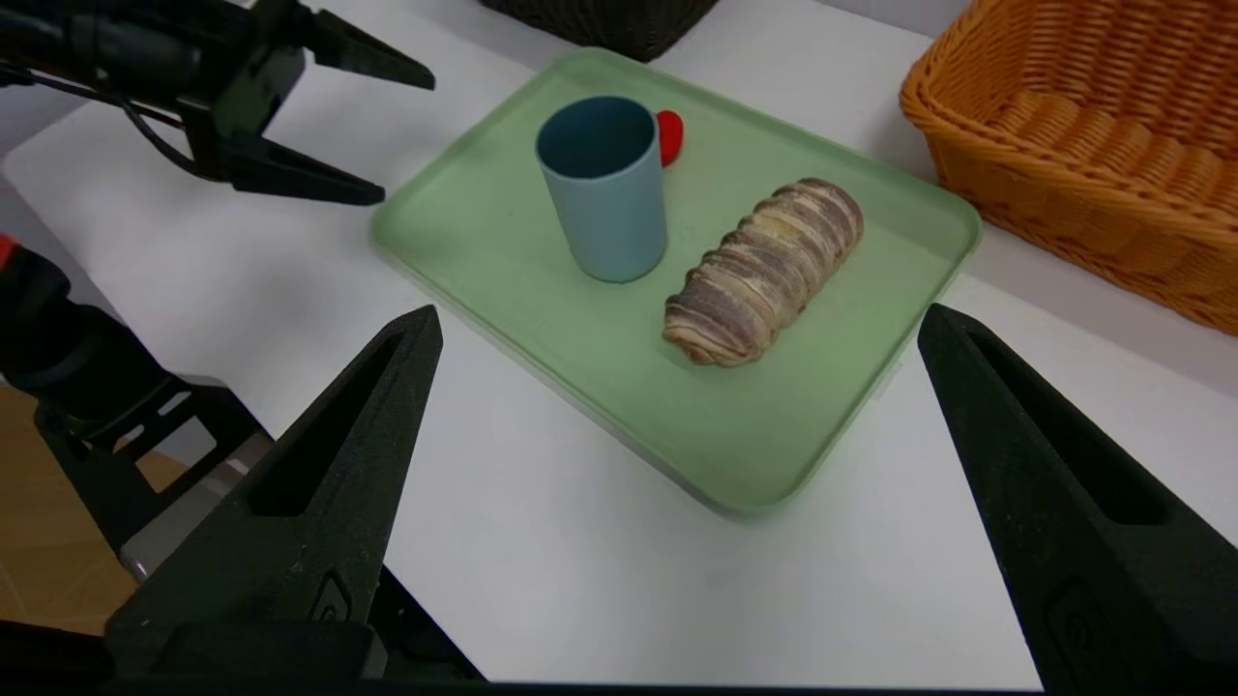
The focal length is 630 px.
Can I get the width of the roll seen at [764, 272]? 6.7 centimetres
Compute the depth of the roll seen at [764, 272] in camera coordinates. 37.0 centimetres
